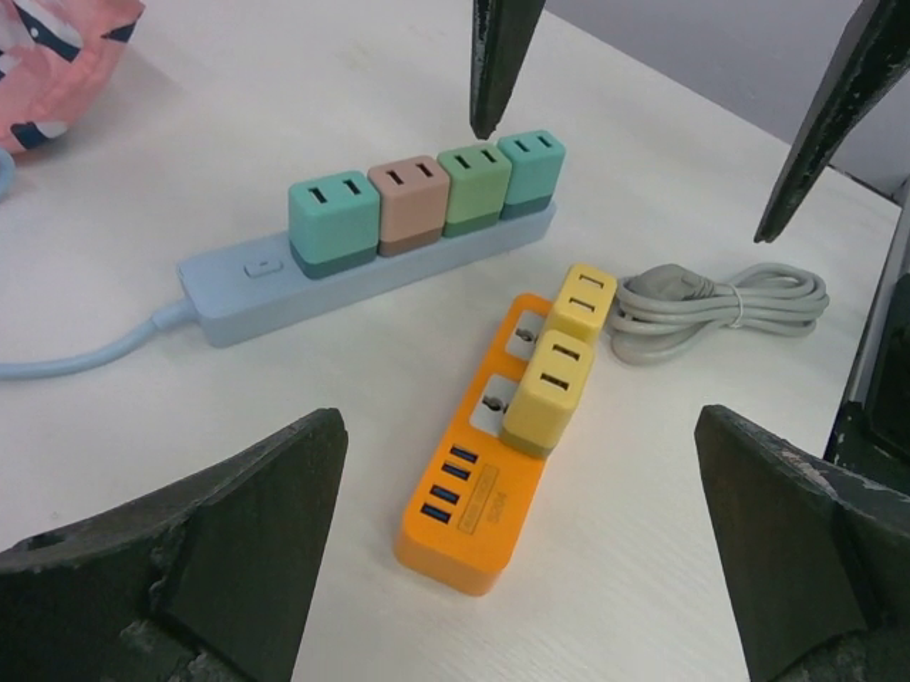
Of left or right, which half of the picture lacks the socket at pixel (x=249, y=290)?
right
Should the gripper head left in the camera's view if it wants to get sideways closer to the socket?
yes
